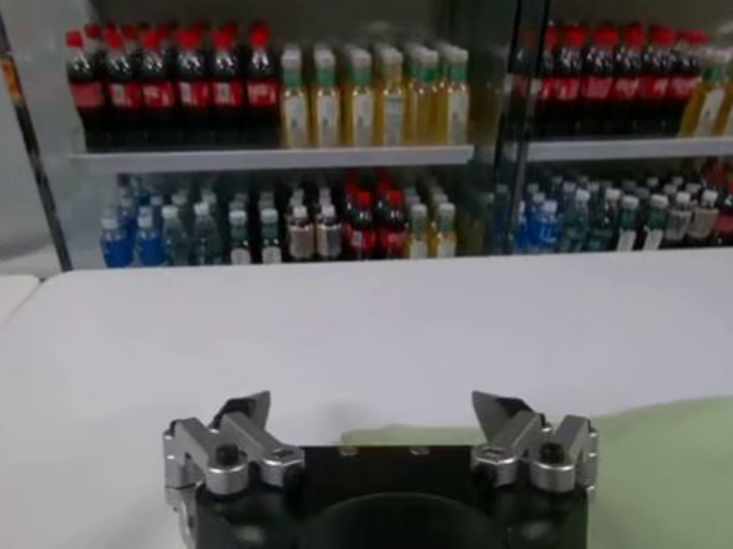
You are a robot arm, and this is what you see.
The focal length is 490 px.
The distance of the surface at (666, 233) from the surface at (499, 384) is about 123.4 cm.
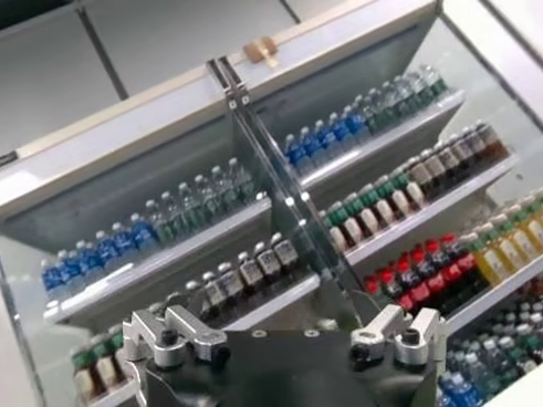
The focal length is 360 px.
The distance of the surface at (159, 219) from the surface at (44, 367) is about 61.0 cm.
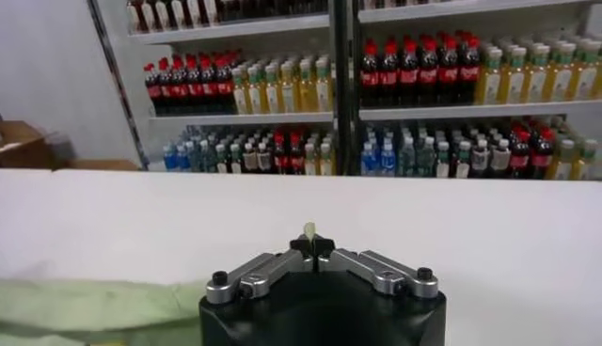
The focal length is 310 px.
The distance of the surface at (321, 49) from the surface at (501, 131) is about 87.7 cm.
